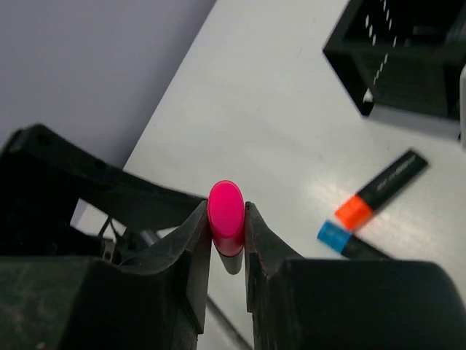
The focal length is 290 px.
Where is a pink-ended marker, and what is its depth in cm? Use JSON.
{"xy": [226, 202], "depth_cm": 12.4}
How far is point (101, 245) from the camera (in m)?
0.201
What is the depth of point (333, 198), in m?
0.333
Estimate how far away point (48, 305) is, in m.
0.031
